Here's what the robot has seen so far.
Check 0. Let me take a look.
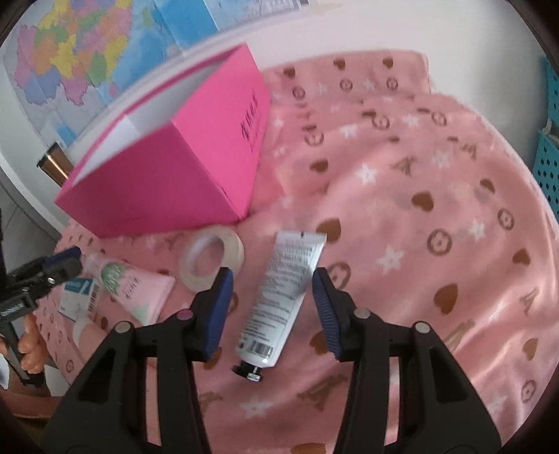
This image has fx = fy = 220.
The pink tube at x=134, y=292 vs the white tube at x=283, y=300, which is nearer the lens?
the white tube
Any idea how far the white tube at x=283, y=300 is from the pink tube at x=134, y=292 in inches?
5.3 inches
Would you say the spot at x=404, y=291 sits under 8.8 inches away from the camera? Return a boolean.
true
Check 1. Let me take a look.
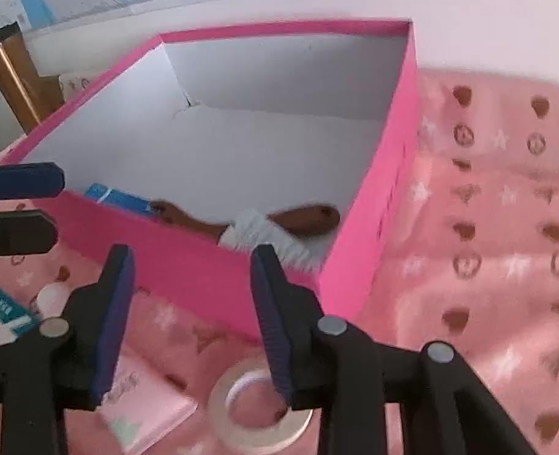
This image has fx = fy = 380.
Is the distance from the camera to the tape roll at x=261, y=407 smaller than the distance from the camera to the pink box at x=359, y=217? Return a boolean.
false
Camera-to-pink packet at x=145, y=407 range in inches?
7.8 inches
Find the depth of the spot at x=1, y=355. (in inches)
2.6 inches
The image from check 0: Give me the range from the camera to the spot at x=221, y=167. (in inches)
5.9 inches
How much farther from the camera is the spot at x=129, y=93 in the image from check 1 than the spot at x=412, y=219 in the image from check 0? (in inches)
9.4 inches
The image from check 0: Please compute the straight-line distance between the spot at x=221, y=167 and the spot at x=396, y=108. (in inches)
8.8 inches
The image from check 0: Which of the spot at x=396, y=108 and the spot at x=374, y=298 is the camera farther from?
the spot at x=396, y=108
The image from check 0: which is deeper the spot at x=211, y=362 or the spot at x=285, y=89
the spot at x=285, y=89
